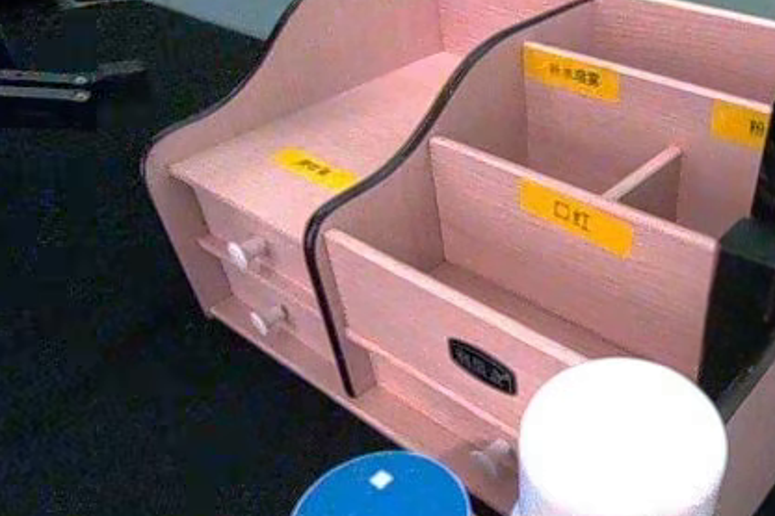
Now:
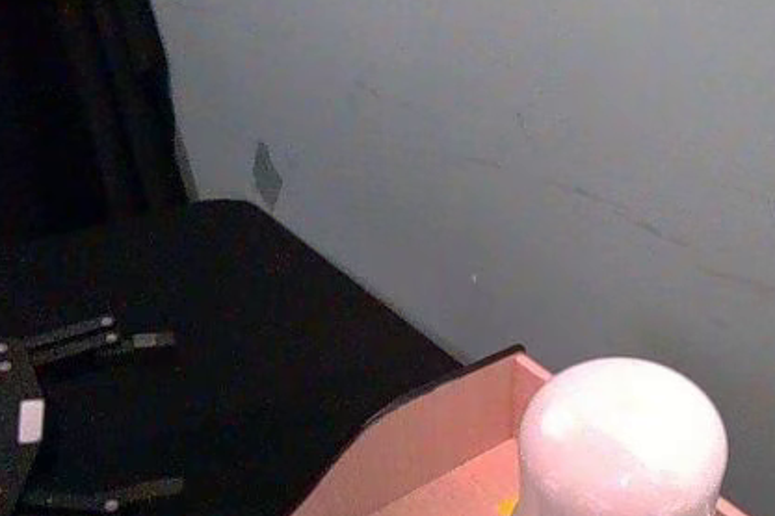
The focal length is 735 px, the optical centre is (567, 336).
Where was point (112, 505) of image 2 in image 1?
[81, 80]
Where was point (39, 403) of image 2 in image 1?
out of view
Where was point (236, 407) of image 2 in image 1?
hidden
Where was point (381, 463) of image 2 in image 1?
[327, 40]
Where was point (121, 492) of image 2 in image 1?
[87, 74]
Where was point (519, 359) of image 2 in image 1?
out of view
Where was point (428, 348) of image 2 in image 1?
hidden
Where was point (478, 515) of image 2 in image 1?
[423, 90]
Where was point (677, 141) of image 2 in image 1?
out of view
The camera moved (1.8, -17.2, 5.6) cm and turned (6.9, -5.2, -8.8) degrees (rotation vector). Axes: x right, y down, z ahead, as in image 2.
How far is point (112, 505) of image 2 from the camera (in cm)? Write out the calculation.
In image 1: (81, 80)
Lens distortion: small
With the camera's turn undone = (81, 80) rotated by (-6.9, 5.2, 8.8) degrees = (221, 126)
Shift in y = 126 - 505 = -379 px
Pixels from centre = 126 - 336 = -210 px
Depth = (focal length * move down - pixels from centre * move ahead) / shift = (735 * (-17.2) - (-210) * 5.6) / (-379) = (-12642 - (-1176)) / (-379) = -11466 / (-379) = 30.3 cm
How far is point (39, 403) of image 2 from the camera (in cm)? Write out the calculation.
In image 1: out of view, so can't triangulate
Estimated depth ~ 30.8 cm
